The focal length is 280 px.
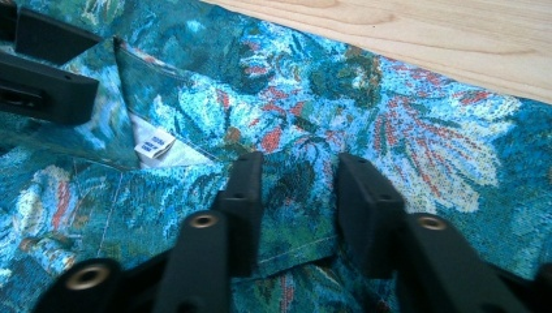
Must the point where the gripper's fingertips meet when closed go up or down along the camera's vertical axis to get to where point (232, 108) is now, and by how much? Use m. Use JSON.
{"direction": "up", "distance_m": 0.028}

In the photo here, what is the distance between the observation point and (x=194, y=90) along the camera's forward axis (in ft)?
0.459

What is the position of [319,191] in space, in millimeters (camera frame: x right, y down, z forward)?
(14, 11, 90)

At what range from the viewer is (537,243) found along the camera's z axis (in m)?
0.086

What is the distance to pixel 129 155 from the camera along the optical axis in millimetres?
118

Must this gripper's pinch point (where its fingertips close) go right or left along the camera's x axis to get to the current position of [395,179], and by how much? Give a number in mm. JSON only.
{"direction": "right", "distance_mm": 36}

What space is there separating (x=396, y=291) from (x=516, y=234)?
5.1cm

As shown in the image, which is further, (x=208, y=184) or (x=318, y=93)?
(x=318, y=93)

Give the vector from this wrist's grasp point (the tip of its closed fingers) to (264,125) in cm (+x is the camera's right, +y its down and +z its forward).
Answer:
(-1.3, -2.0, 1.1)

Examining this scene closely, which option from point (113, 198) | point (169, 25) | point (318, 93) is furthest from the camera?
point (169, 25)

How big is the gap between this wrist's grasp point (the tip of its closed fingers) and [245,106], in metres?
0.040

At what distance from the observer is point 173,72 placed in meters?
0.150

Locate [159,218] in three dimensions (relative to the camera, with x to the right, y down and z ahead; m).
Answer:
(-0.039, 0.021, 0.094)

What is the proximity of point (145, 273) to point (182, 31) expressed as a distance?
0.139m

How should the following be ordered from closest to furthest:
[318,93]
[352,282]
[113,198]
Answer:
[352,282], [113,198], [318,93]

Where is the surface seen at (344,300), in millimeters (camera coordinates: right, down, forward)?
(19, 39, 77)

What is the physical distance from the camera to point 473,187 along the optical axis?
0.096 meters

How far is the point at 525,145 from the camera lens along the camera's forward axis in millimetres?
93

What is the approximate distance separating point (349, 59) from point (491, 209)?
7.9cm

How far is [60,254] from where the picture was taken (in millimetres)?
91

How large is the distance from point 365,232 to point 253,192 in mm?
30

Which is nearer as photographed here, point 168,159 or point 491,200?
point 491,200

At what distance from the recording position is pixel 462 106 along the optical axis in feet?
0.336

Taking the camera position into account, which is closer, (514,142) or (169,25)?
(514,142)

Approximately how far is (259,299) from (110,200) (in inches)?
2.47

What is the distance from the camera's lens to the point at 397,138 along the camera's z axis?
10.8 centimetres

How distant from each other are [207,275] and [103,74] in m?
0.140
